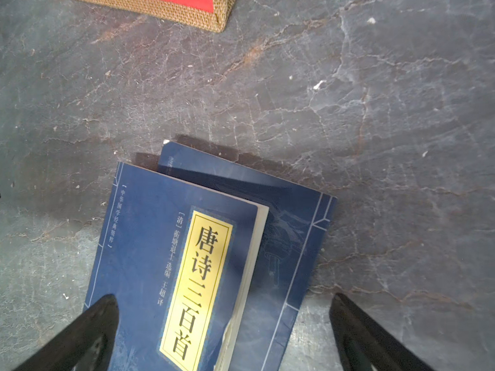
forward reach from the jaw tips to the blue book at pixel (300, 207) ... 5 cm
the blue book at pixel (300, 207) L/R of the gripper ... right
Image-frame vertical shift to point the jaws at the blue book at pixel (300, 207) ... up
